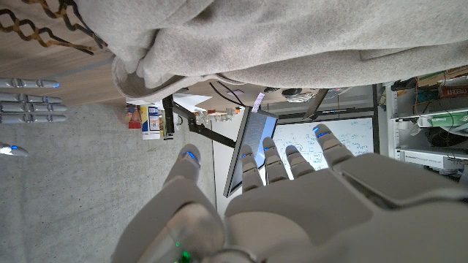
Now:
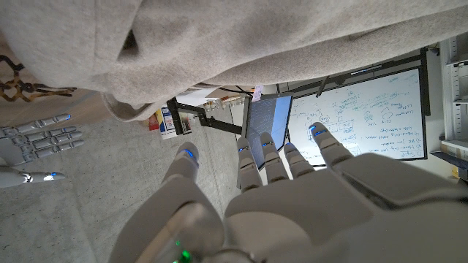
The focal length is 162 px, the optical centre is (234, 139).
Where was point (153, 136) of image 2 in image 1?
[131, 135]
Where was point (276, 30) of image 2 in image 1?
[330, 28]
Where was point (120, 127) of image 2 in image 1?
[96, 118]
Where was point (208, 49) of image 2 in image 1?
[255, 39]
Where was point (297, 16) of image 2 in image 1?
[356, 18]
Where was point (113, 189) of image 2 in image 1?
[72, 186]
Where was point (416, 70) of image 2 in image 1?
[370, 118]
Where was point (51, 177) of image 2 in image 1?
[9, 151]
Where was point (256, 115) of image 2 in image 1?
[250, 125]
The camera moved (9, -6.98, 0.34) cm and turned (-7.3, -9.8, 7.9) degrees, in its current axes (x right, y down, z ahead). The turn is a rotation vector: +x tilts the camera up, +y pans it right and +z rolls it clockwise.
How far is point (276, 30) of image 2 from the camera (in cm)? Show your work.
Same point in image 1: (330, 28)
Lens distortion: small, but non-square pixels can throw off triangulation
Estimated depth ≈ 16.0 cm
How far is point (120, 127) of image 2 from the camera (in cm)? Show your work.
Same point in image 1: (96, 118)
Lens distortion: small
Without the rotation = (96, 118) rotated by (7.3, 9.8, -7.9) degrees = (134, 116)
Shift in x = 134 - 120 = 14 px
Pixels from centre = 134 - 234 = -100 px
Depth = (focal length · move right - pixels from centre · move ahead) / shift = (162 · 9 - (-100) · 0.34) / 14 = (1458 - (-34)) / 14 = 1492 / 14 = 106.6 cm
